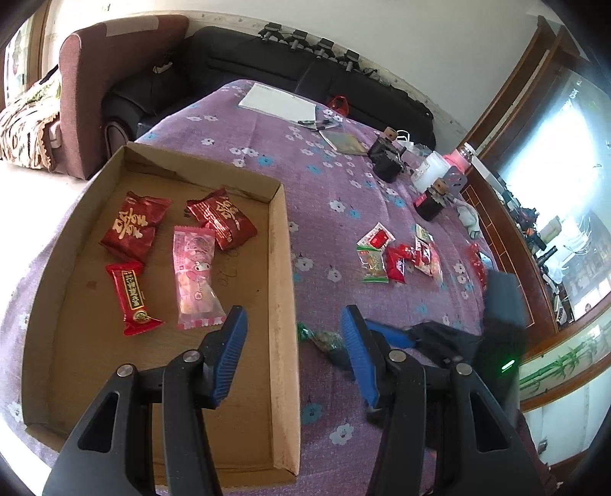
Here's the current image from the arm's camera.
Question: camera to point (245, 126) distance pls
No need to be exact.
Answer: 0.39 metres

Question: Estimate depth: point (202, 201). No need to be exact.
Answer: 0.22 metres

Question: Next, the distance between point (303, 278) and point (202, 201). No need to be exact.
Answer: 0.13 metres

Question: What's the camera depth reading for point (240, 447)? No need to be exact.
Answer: 0.13 metres

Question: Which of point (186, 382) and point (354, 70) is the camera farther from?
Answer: Point (354, 70)

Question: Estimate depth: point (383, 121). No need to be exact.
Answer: 1.31 metres

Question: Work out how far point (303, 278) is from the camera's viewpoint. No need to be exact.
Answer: 0.25 metres

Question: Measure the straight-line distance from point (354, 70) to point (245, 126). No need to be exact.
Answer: 1.31 metres

